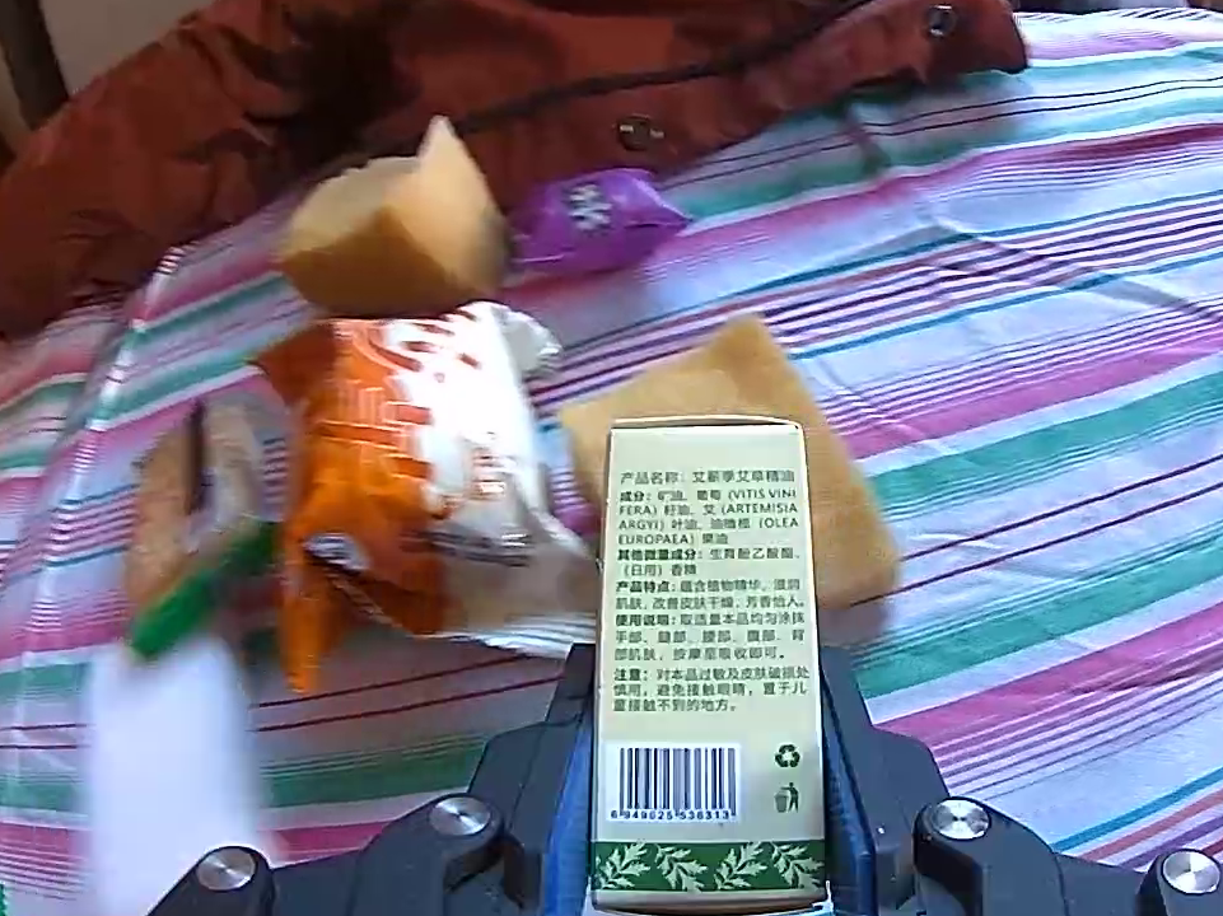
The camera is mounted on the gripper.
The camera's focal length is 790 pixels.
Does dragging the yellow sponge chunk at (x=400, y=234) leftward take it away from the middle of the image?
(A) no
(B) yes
B
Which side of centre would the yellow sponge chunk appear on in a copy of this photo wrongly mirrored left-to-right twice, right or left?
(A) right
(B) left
B
